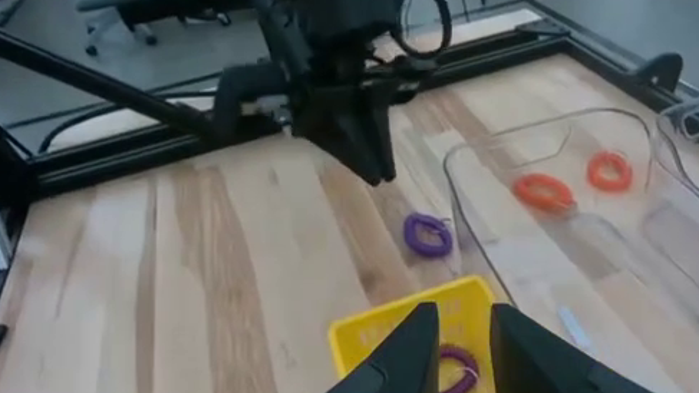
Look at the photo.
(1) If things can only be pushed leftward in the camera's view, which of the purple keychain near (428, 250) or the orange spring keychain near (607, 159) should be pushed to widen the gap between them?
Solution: The purple keychain.
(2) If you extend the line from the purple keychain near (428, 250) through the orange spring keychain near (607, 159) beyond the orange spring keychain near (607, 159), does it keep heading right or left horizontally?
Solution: Right.
